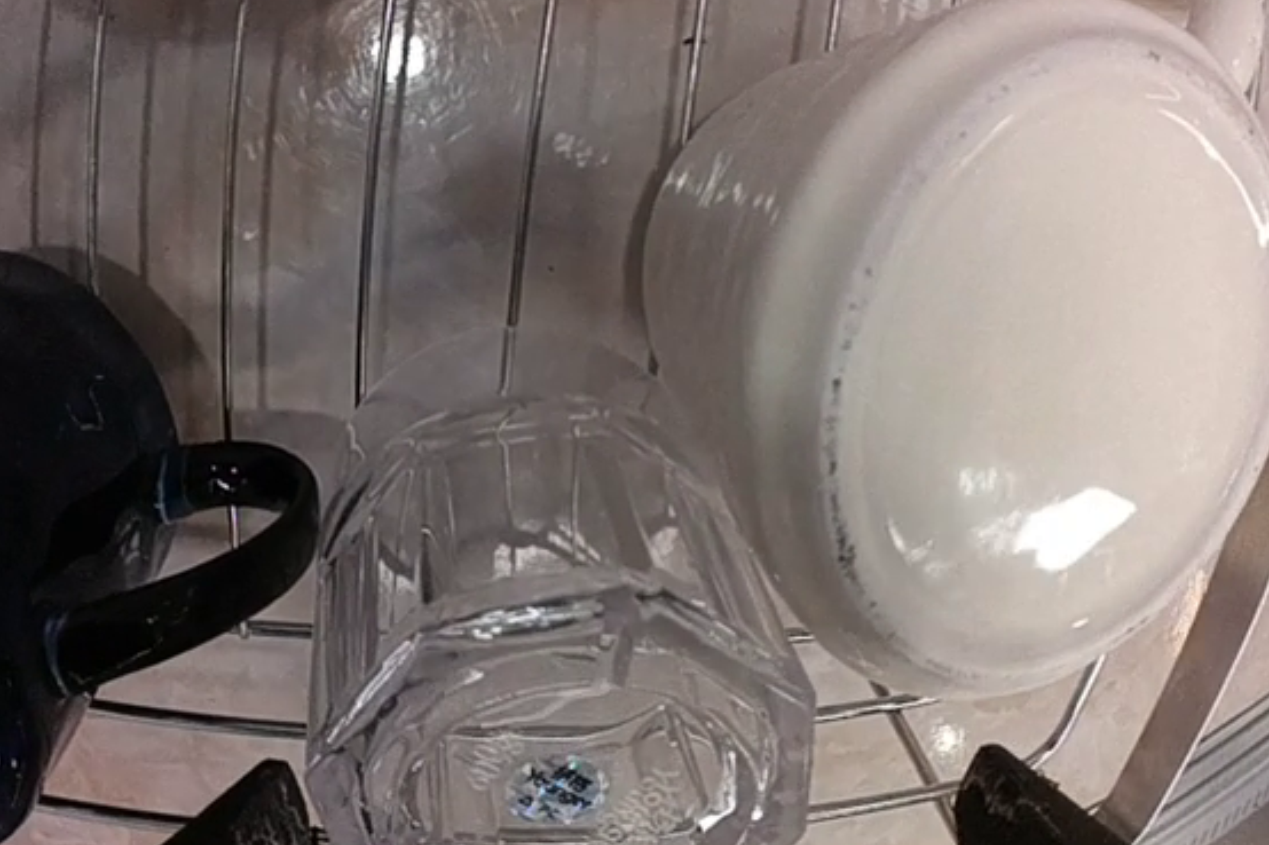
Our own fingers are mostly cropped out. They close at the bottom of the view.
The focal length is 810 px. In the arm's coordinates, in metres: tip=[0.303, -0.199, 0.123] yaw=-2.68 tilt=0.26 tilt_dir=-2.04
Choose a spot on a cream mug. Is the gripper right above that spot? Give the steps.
Cream mug: pixel (972, 259)
Spot straight below the gripper: (628, 798)
Error right in the image ≈ 0.040 m
Error up in the image ≈ 0.066 m
Image right, in the arm's axes = (cos(yaw), sin(yaw)) = (cos(-2.68), sin(-2.68)) = (-0.895, -0.445)
Image up, in the arm's axes = (-sin(yaw), cos(yaw)) = (0.445, -0.895)
Move = error right * image right + error up * image up = 0.040 * (-0.895, -0.445) + 0.066 * (0.445, -0.895) = (-0.006, -0.077) m
Goal = tip + move = (0.303, -0.199) + (-0.006, -0.077) = (0.297, -0.276) m
Distance to move = sqrt((-0.006)^2 + (-0.077)^2) = 0.077 m
Lined up (within 0.02 m)? 0.077 >= 0.02, so no
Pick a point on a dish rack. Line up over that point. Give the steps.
Dish rack: pixel (1180, 706)
Spot straight below the gripper: (628, 798)
Error right in the image ≈ 0.118 m
Error up in the image ≈ -0.024 m, after correcting for the viewing angle (in raw pixels, the point is above the landing spot)
Image right, in the arm's axes = (cos(yaw), sin(yaw)) = (cos(-2.68), sin(-2.68)) = (-0.895, -0.445)
Image up, in the arm's axes = (-sin(yaw), cos(yaw)) = (0.445, -0.895)
Move = error right * image right + error up * image up = 0.118 * (-0.895, -0.445) + (-0.024) * (0.445, -0.895) = (-0.116, -0.031) m
Goal = tip + move = (0.303, -0.199) + (-0.116, -0.031) = (0.187, -0.230) m
Distance to move = sqrt((-0.116)^2 + (-0.031)^2) = 0.120 m
Lined up already (within 0.02 m)? 0.120 >= 0.02, so no
